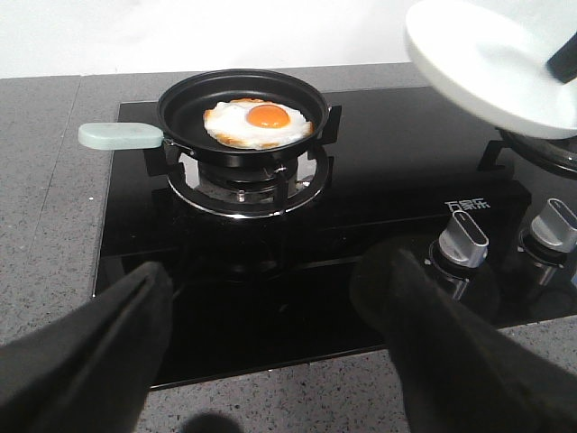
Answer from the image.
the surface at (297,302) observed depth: 361 millimeters
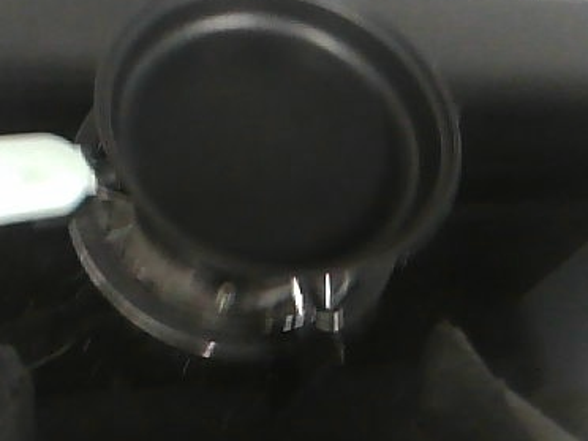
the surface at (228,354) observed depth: 374 millimeters
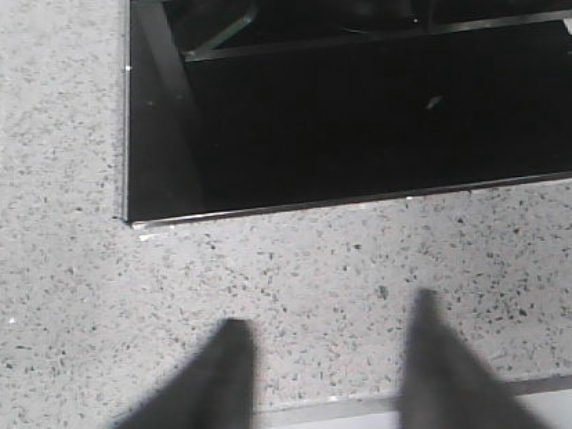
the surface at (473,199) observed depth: 305 millimeters
